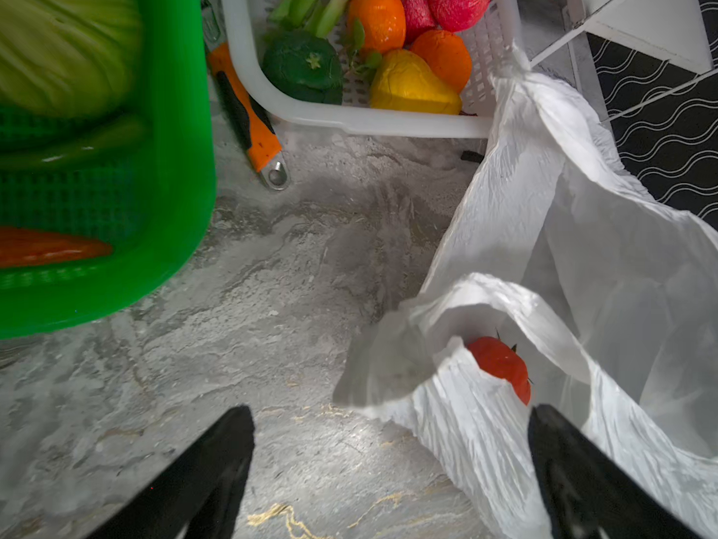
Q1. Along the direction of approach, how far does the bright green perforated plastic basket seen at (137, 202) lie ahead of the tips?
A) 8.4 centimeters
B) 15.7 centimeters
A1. B) 15.7 centimeters

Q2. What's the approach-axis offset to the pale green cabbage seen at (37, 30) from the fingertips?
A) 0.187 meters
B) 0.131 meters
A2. B) 0.131 meters

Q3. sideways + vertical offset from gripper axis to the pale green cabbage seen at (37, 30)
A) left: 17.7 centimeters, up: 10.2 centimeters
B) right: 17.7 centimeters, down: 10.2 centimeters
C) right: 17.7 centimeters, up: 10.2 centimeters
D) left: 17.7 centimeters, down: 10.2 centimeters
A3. A) left: 17.7 centimeters, up: 10.2 centimeters

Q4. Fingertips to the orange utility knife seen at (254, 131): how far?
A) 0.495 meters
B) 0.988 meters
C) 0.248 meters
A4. C) 0.248 meters

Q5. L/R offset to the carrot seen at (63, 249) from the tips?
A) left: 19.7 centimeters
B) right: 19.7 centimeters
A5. A) left: 19.7 centimeters

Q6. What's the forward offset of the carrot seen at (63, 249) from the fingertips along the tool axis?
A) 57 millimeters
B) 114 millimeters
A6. B) 114 millimeters

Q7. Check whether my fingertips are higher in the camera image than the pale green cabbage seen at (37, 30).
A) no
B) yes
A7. A) no

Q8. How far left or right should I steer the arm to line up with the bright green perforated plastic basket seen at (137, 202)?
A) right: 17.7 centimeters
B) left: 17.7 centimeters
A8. B) left: 17.7 centimeters

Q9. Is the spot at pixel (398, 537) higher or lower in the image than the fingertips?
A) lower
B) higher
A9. A) lower

